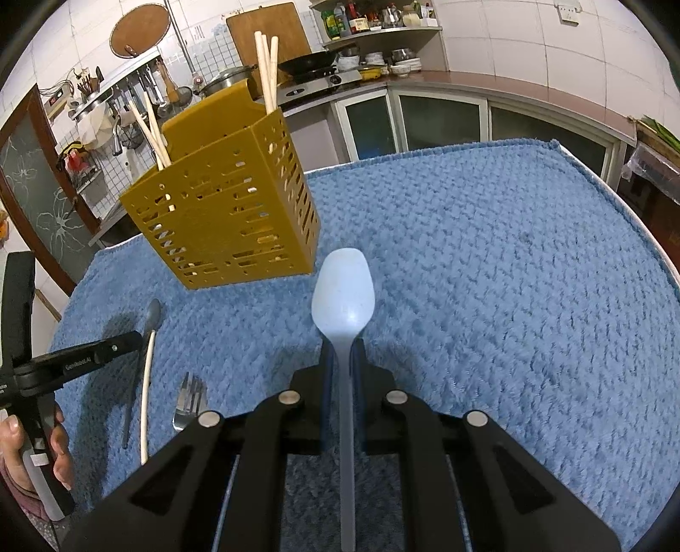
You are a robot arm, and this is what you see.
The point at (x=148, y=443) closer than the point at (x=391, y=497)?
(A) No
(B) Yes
A
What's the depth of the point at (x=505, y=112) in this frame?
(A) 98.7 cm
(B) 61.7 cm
B
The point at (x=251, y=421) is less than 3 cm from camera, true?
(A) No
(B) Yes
A
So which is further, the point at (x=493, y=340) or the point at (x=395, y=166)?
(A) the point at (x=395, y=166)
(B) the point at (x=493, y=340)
A
